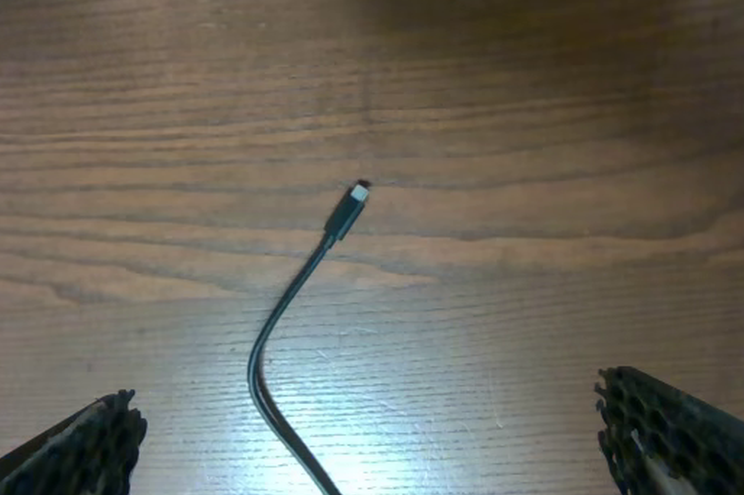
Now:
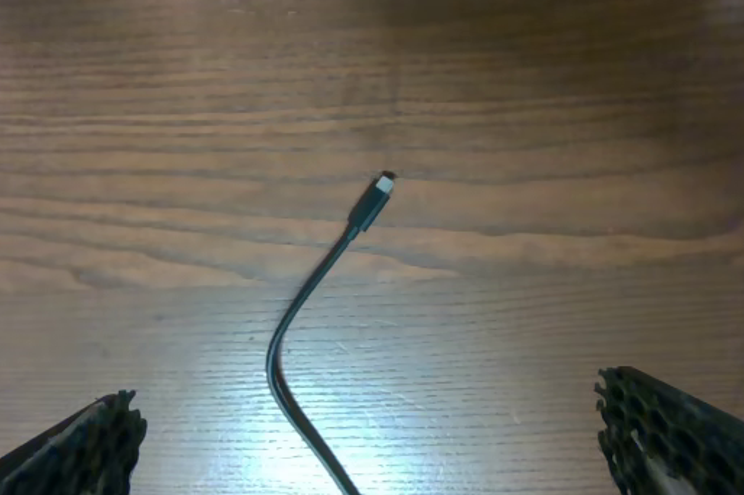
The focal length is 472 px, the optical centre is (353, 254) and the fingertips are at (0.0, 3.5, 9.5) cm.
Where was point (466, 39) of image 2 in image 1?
[437, 46]
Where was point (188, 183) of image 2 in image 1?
[166, 196]
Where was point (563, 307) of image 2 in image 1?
[542, 310]
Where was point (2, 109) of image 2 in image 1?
out of view
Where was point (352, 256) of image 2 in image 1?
[330, 265]
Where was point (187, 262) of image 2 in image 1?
[167, 275]
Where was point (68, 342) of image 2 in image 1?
[52, 357]
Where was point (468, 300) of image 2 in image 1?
[446, 305]
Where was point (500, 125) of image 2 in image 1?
[473, 130]
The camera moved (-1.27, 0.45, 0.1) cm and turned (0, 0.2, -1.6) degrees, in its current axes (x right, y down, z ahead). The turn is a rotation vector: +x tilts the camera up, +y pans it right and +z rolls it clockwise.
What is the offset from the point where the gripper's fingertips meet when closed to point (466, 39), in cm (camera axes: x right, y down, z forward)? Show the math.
Same point in image 1: (437, 46)
Lens distortion: small
Without the rotation = (437, 46) rotated by (0, -0.2, 1.6) degrees = (441, 49)
Parallax in x = 441 - 466 = -25 px
Pixels from centre = 441 - 353 = 88 px
Depth = (focal length × move right - pixels from centre × move ahead) / parallax = (472 × (-1.27) - 88 × 0.1) / (-25) = (-599.44 - 8.8) / (-25) = -608.24 / (-25) = 24.3 cm
Right of the camera = (x - centre x) × depth / focal length = (466 - 353) × 24.3 / 472 = 5.8 cm
Down from the camera = (y - centre y) × depth / focal length = (39 - 254) × 24.3 / 472 = -11.1 cm
Offset = (right, down, depth) - fingertips = (5.8, -11.1, 24.3) - (0.0, 3.5, 9.5) = (5.8, -14.6, 14.8) cm
Would the fingertips close on that exact spot? no
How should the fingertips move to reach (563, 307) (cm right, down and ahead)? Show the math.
Same point in image 1: (542, 310)
Lens distortion: small
Without the rotation = (542, 310) rotated by (0, -0.2, 1.6) degrees = (538, 315)
Parallax in x = 538 - 563 = -25 px
Pixels from centre = 538 - 353 = 185 px
Depth = (focal length × move right - pixels from centre × move ahead) / parallax = (472 × (-1.27) - 185 × 0.1) / (-25) = (-599.44 - 18.5) / (-25) = -617.94 / (-25) = 24.7 cm
Right of the camera = (x - centre x) × depth / focal length = (563 - 353) × 24.7 / 472 = 11.0 cm
Down from the camera = (y - centre y) × depth / focal length = (307 - 254) × 24.7 / 472 = 2.8 cm
Offset = (right, down, depth) - fingertips = (11.0, 2.8, 24.7) - (0.0, 3.5, 9.5) = (11.0, -0.7, 15.2) cm
Would the fingertips close on that exact spot? no
